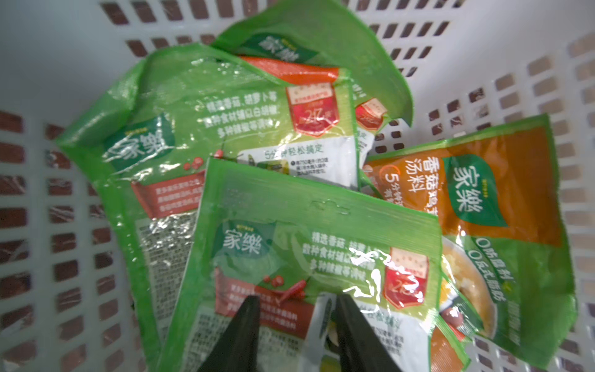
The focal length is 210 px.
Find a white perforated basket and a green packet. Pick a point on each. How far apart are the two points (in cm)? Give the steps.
White perforated basket: pixel (496, 61), depth ≈ 11.3 cm
Green packet: pixel (294, 241), depth ≈ 9.5 cm
Offset across the image ≈ 14.1 cm
Depth offset = 11.3 - 9.5 = 1.8 cm
Distance = √(offset across the image² + depth offset²) = √(14.1² + 1.8²) = 14.2 cm
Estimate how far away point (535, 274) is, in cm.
11.5
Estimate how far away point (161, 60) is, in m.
0.08
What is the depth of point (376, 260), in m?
0.10
